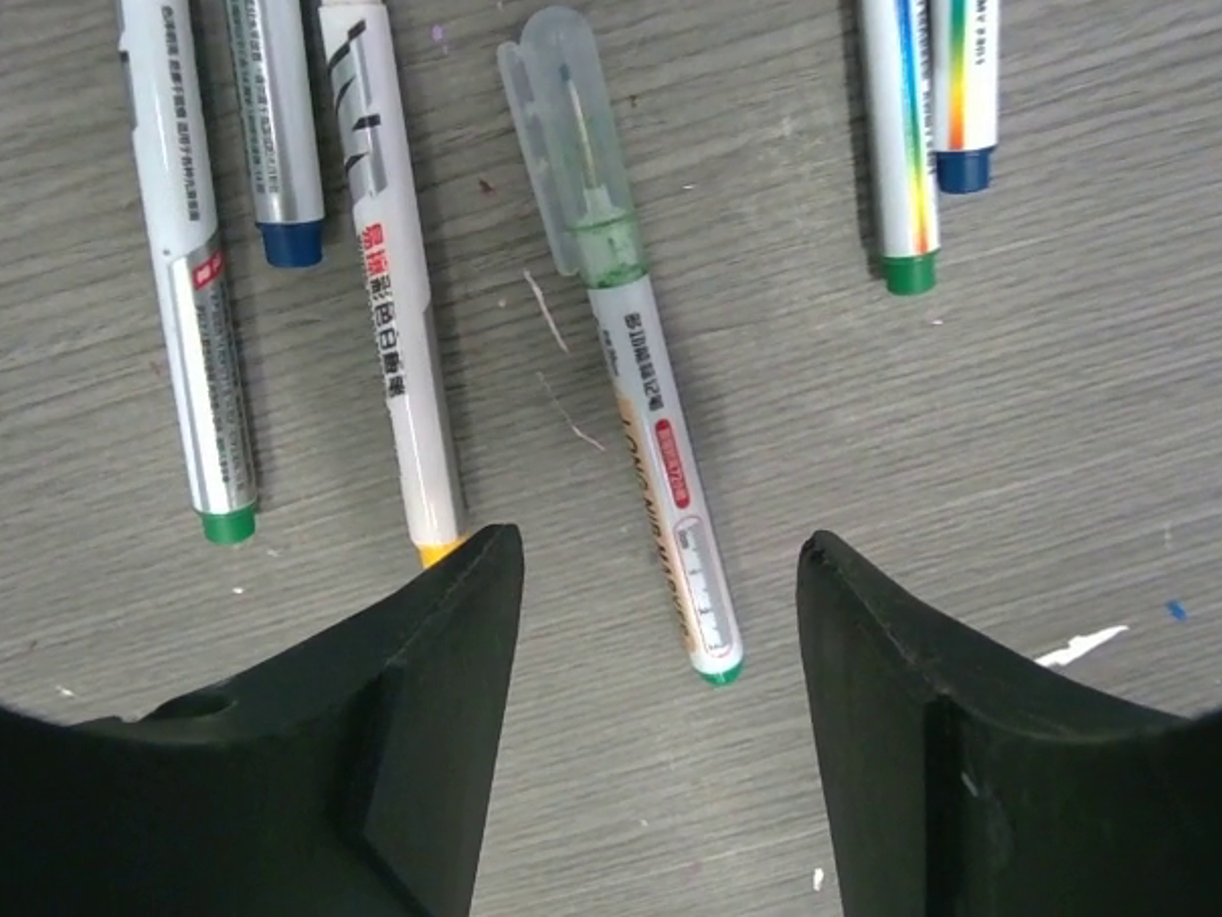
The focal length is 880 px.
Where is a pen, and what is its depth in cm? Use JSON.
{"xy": [553, 77], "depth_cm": 13.8}
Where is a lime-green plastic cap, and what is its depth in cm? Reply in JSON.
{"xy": [911, 270], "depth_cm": 15.5}
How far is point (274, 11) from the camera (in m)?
0.13
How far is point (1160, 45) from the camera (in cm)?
15.3
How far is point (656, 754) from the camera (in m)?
0.21
